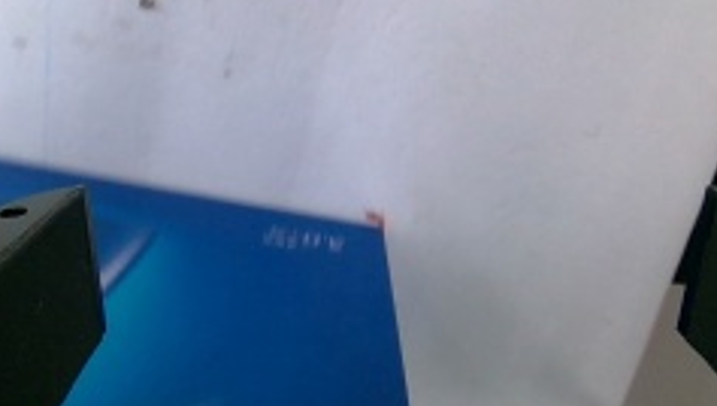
1. For this image, determine the depth of the box at (237,337). Use centimetres.
Its depth is about 19.7 cm.
2. Compute the norm of the vector from the point at (370,46) to the box at (237,337). Use centimetres.
13.9 cm or so.
3. So how far away from us is the point at (261,234) in this picture? Use centimetres.
The point at (261,234) sits about 26.9 cm away.
